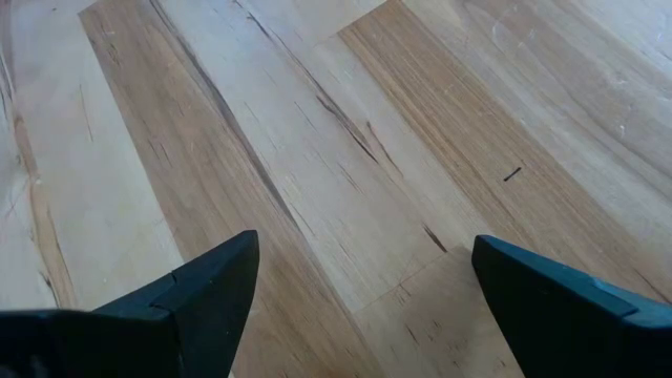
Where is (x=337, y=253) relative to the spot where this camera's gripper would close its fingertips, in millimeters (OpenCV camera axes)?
(-12, 4, 11)

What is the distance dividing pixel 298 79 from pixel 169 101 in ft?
0.196

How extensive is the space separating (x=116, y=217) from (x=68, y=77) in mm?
83

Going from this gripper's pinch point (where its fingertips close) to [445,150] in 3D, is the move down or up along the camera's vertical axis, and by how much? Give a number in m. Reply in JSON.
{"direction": "up", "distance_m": 0.033}

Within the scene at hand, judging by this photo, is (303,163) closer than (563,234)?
No

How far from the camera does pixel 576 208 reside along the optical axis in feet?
0.368

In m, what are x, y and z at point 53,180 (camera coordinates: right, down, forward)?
(-0.127, -0.004, 0.149)

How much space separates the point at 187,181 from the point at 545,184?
13.4cm

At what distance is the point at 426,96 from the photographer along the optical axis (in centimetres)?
13.3

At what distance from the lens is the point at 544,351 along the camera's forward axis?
79mm

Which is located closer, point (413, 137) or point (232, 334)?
point (232, 334)

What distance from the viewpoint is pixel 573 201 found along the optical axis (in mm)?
113

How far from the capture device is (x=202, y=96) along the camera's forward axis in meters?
0.150

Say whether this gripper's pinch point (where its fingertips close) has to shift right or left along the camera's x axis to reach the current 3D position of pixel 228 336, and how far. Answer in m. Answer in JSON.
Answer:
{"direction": "left", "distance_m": 0.038}

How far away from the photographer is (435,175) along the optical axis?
123 millimetres

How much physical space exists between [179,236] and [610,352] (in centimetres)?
13.3

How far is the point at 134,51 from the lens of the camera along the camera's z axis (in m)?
0.164

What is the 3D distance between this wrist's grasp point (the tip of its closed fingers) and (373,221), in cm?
1.5

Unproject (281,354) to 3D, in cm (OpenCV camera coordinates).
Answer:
(-2.0, 5.5, 11.3)

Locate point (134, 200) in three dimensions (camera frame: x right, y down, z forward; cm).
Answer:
(-8.5, 0.4, 13.9)

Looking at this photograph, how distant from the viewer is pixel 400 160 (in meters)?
0.127

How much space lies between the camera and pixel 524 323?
85mm

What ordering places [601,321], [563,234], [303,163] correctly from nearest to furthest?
[601,321], [563,234], [303,163]

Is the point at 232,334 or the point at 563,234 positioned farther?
the point at 563,234

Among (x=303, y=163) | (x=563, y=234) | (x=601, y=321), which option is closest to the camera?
(x=601, y=321)

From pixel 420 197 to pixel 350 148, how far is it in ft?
0.107

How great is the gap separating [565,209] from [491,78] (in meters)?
0.055
